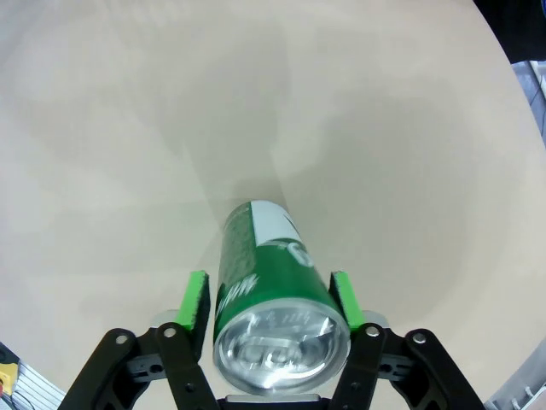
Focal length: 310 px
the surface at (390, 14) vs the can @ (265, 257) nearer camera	can @ (265, 257)
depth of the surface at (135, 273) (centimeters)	22.0
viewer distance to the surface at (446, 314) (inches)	11.2
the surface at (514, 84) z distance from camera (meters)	0.223
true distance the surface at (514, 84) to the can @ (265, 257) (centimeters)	30.3
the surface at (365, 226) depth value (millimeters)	238
